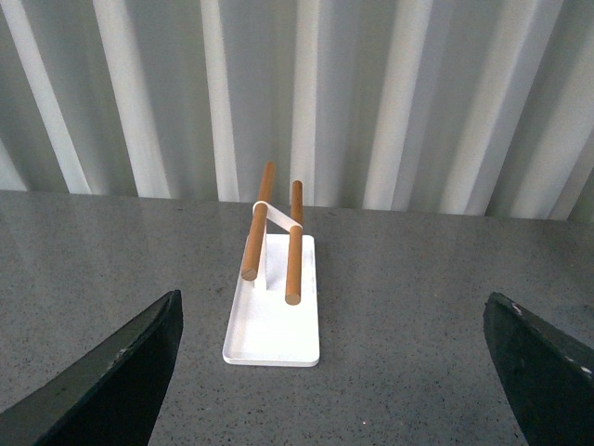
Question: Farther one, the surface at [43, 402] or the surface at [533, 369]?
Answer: The surface at [533, 369]

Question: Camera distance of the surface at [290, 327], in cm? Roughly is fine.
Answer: Roughly 45cm

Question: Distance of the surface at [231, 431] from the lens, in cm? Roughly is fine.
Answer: Roughly 34cm

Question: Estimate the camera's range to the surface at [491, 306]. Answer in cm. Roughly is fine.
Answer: Roughly 10cm

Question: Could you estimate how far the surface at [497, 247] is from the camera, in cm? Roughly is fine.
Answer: Roughly 62cm

